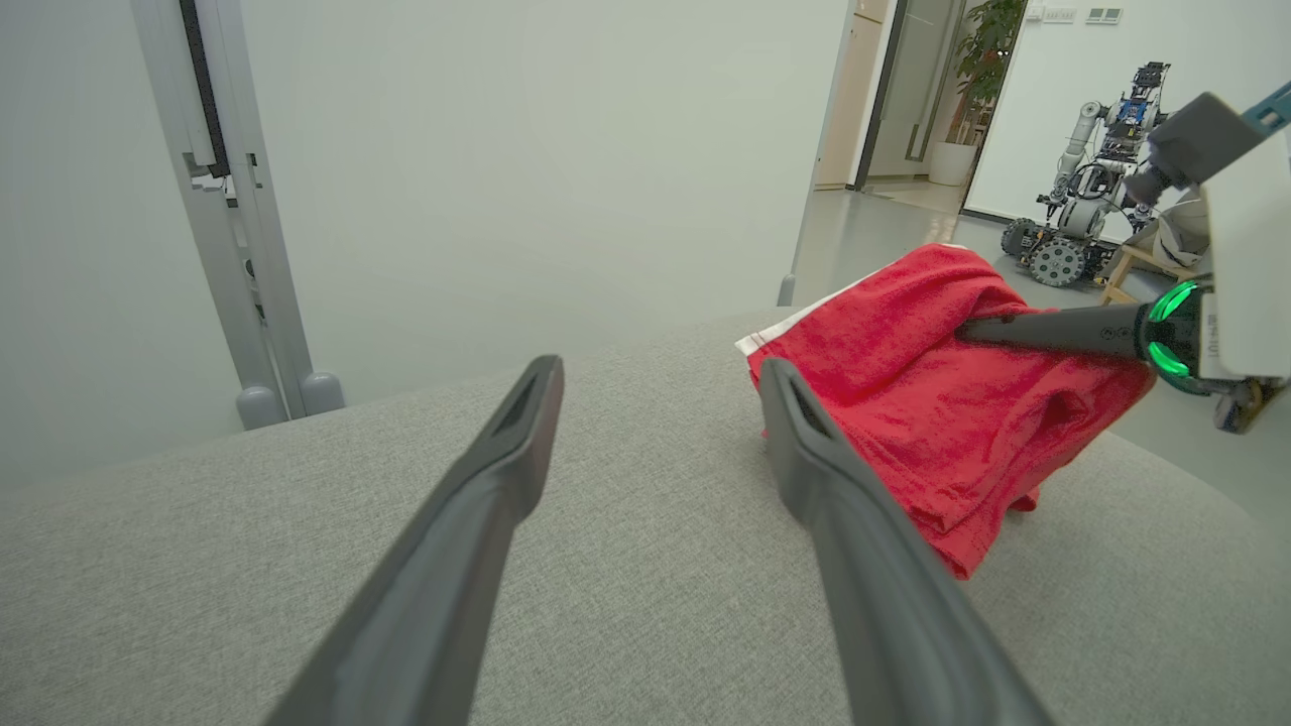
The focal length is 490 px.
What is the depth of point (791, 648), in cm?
20.8
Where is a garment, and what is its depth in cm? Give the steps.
Location: (939, 403)
Edges: (853, 284), (1052, 473)
Size in pixels = √((1052 − 853)² + (473 − 284)²) = 274 px
Real size ≈ 13.6 cm
Depth = focal length × real size ÷ size in pixels = 490 × 13.6 ÷ 274 = 24.3 cm
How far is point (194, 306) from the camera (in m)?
0.507
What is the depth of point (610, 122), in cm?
71.8
